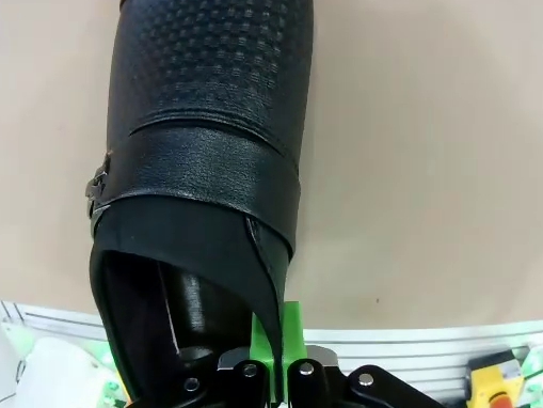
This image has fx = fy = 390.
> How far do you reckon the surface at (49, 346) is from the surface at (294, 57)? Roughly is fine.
roughly 56 cm
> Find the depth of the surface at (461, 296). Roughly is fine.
About 24 cm.
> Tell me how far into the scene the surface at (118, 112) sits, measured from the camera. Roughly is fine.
Close to 12 cm.
